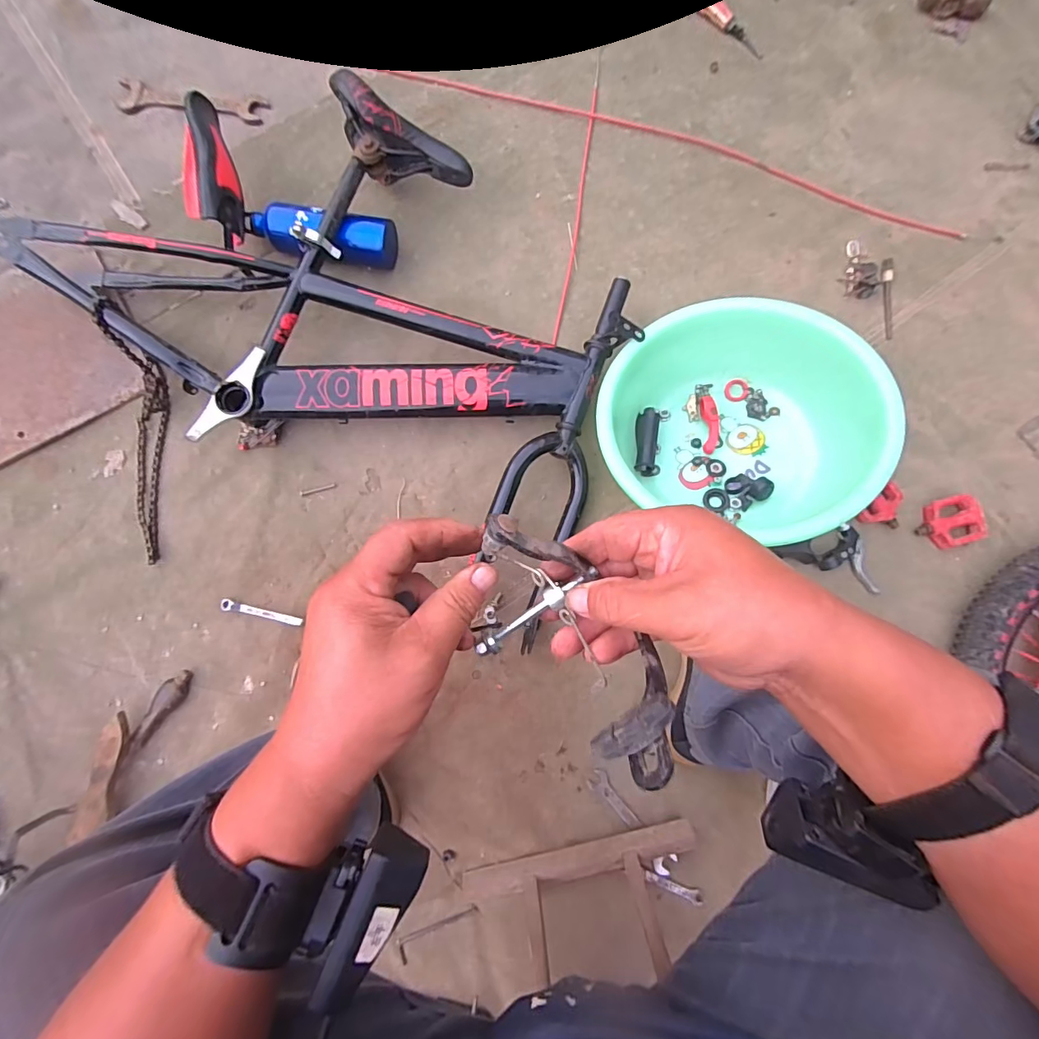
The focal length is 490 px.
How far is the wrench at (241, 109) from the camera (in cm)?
80.2
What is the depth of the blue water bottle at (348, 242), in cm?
75.0
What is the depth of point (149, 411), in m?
0.68
